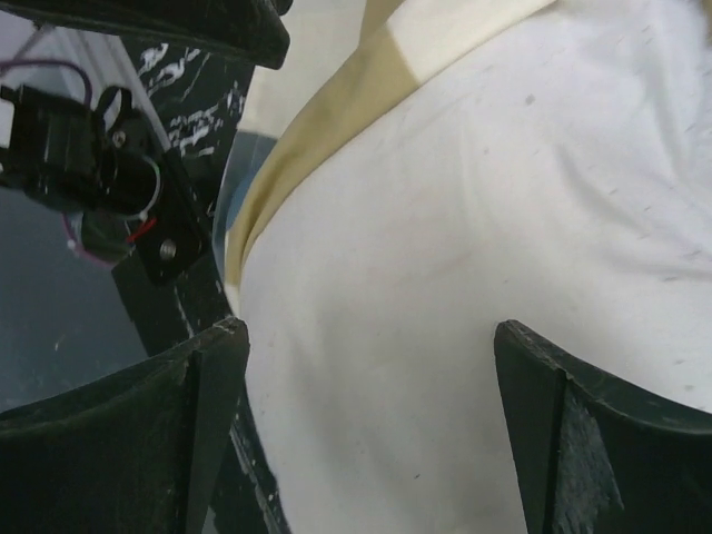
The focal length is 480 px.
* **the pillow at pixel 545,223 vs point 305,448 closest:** pillow at pixel 545,223
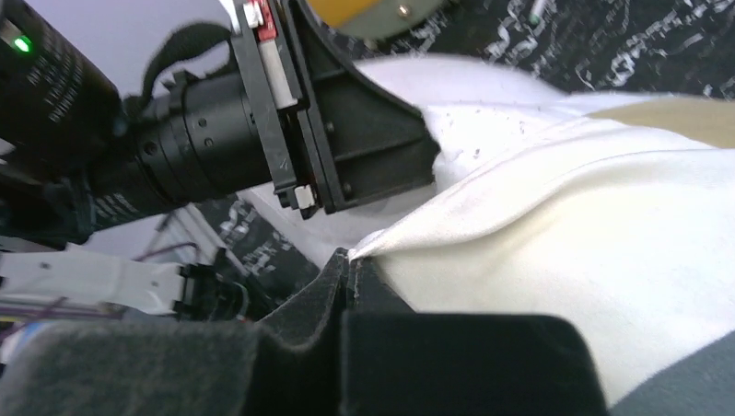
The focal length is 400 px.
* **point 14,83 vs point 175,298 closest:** point 14,83
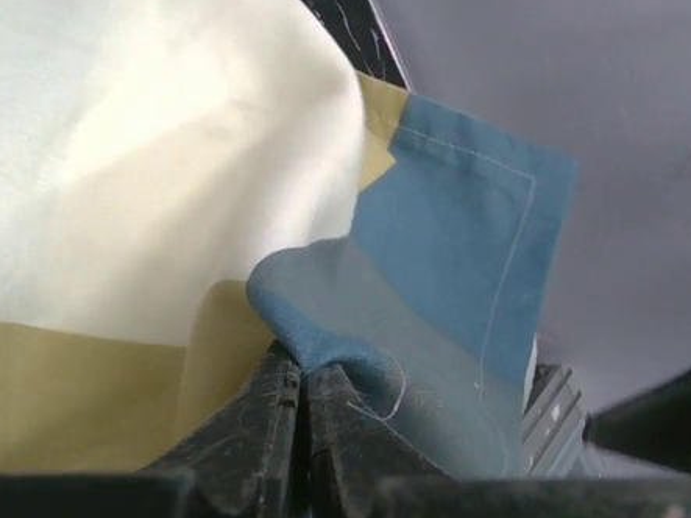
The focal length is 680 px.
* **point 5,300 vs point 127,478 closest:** point 127,478
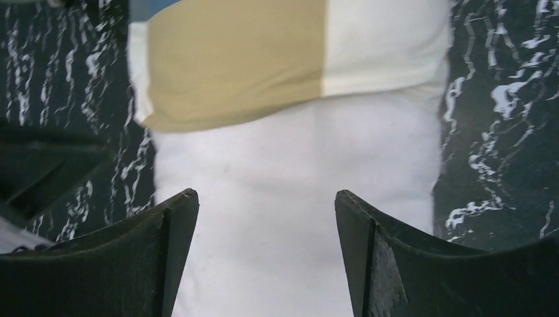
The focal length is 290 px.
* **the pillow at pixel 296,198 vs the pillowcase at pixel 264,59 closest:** pillowcase
